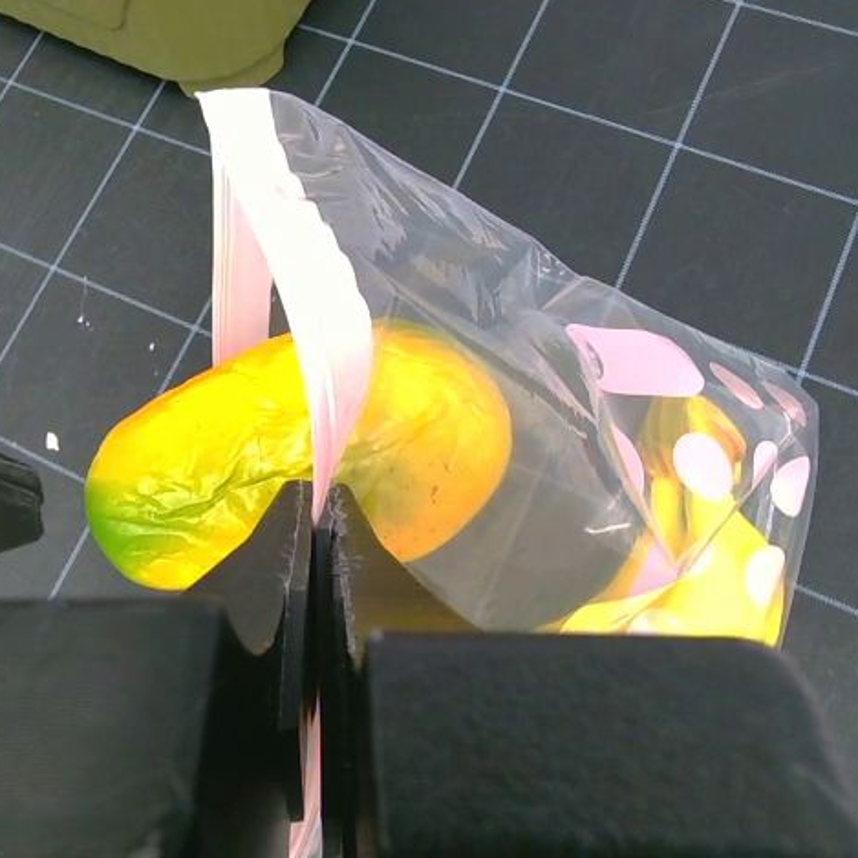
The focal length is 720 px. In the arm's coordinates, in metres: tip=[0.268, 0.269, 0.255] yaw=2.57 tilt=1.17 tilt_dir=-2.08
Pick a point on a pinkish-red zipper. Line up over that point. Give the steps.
Pinkish-red zipper: at (289, 255)
Going straight down, the gripper lands at: (385, 582)
Error right in the image ≈ 0.000 m
Error up in the image ≈ 0.039 m
Image right, in the arm's axes = (cos(yaw), sin(yaw)) = (cos(2.57), sin(2.57)) = (-0.841, 0.541)
Image up, in the arm's axes = (-sin(yaw), cos(yaw)) = (-0.541, -0.841)
Move = error right · image right + error up · image up = 0.000 · (-0.841, 0.541) + 0.039 · (-0.541, -0.841) = (-0.021, -0.033) m
New position = tip + move = (0.268, 0.269) + (-0.021, -0.033) = (0.247, 0.236) m
Length of the move = √((-0.021)² + (-0.033)²) = 0.039 m
Lined up before the move (within 0.02 m)? 0.039 ≥ 0.02, so no
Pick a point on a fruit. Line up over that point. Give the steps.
Fruit: at (271, 460)
Going straight down, the gripper lands at: (385, 582)
Error right in the image ≈ -0.011 m
Error up in the image ≈ 0.011 m
Image right, in the arm's axes = (cos(yaw), sin(yaw)) = (cos(2.57), sin(2.57)) = (-0.841, 0.541)
Image up, in the arm's axes = (-sin(yaw), cos(yaw)) = (-0.541, -0.841)
Move = error right · image right + error up · image up = -0.011 · (-0.841, 0.541) + 0.011 · (-0.541, -0.841) = (0.003, -0.015) m
New position = tip + move = (0.268, 0.269) + (0.003, -0.015) = (0.271, 0.254) m
Length of the move = √(0.003² + (-0.015)²) = 0.015 m
Lined up before the move (within 0.02 m)? 0.015 < 0.02, so yes
